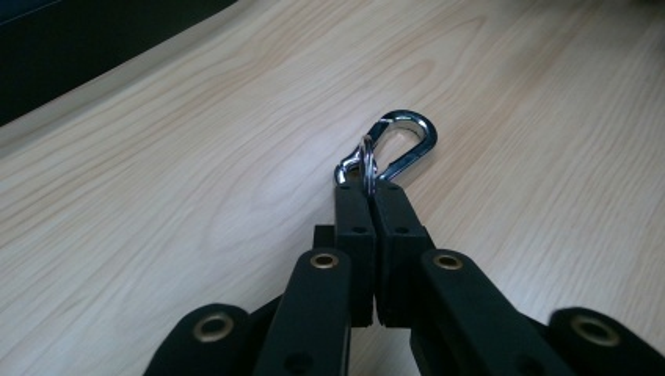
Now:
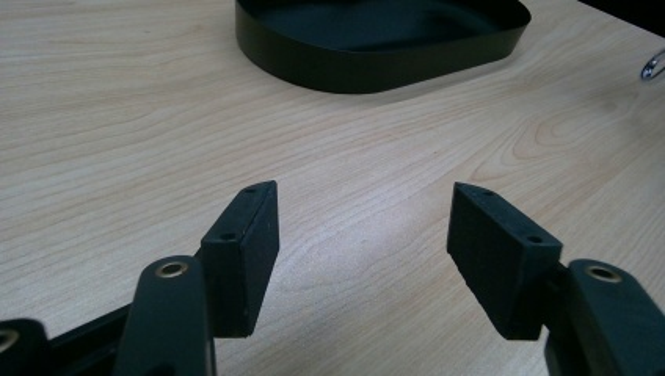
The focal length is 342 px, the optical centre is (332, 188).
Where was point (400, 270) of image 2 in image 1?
out of view
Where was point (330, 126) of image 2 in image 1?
out of view
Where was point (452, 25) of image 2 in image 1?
out of view
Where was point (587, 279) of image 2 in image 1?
on the gripper
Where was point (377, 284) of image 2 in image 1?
out of view
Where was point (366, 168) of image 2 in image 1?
out of view
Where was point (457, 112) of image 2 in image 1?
[41, 209]
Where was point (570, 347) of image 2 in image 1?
on the gripper
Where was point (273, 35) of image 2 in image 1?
out of view
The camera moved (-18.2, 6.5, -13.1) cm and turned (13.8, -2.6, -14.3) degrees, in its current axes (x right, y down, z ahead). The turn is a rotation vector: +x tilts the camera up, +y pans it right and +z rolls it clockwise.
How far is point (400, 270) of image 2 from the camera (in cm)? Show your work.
In image 1: out of view, so can't triangulate
Depth ~ 15.1 cm
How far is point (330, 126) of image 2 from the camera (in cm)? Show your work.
In image 1: out of view, so can't triangulate
Depth ~ 21.0 cm
